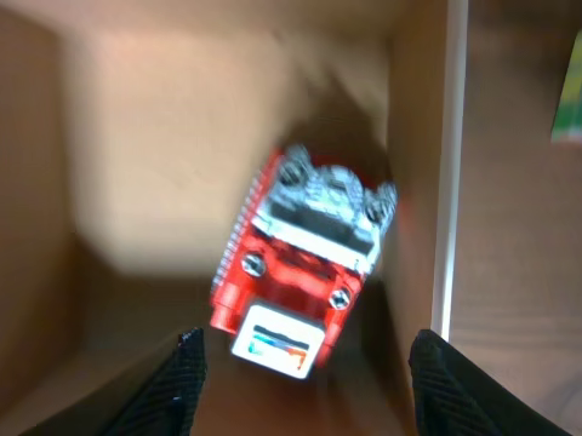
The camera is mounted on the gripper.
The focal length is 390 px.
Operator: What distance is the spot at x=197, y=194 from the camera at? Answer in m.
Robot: 0.224 m.
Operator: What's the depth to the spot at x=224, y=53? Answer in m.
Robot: 0.212 m.
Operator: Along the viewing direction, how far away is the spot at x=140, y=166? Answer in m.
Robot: 0.223 m.
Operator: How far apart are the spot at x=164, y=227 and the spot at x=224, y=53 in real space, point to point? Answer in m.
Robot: 0.102 m.
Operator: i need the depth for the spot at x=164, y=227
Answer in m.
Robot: 0.227 m.
